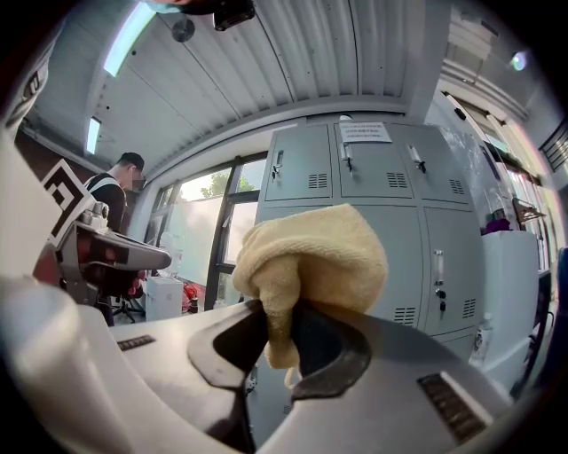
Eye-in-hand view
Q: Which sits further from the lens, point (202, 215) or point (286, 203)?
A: point (202, 215)
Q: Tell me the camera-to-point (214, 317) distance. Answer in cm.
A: 6.3 cm
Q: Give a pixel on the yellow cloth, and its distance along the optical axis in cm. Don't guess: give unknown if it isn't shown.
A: (311, 252), 8.0 cm
